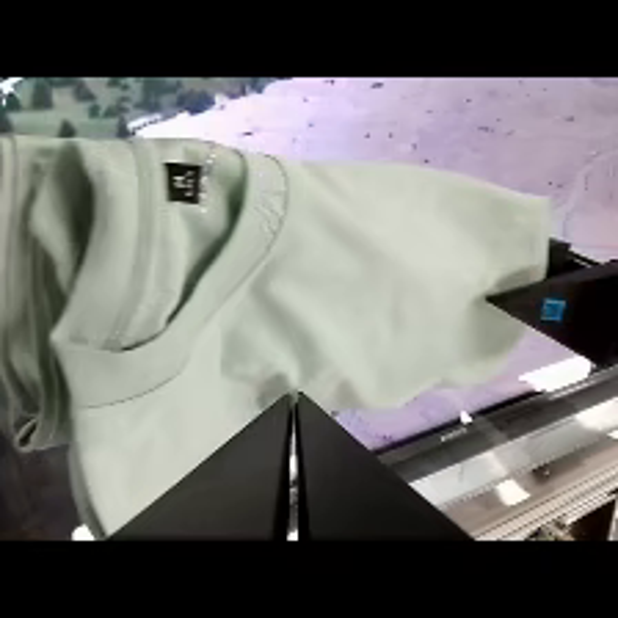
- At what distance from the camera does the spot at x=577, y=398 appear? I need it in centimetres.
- 59.4 cm
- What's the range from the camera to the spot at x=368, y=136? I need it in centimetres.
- 39.2 cm
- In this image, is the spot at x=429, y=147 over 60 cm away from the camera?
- no
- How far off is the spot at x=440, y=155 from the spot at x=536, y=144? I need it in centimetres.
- 8.8 cm
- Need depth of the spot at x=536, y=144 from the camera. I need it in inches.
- 18.2 in
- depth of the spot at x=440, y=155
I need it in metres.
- 0.423 m
